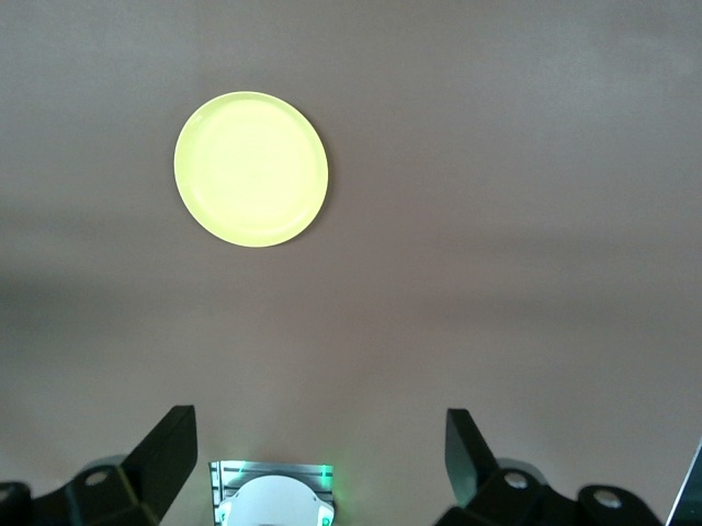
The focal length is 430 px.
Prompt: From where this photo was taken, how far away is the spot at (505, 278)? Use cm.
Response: Around 57.6 cm.

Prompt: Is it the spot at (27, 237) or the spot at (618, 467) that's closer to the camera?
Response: The spot at (27, 237).

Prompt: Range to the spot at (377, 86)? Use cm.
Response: Around 49.8 cm.

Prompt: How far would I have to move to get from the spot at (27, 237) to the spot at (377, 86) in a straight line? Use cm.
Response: Around 49.5 cm.

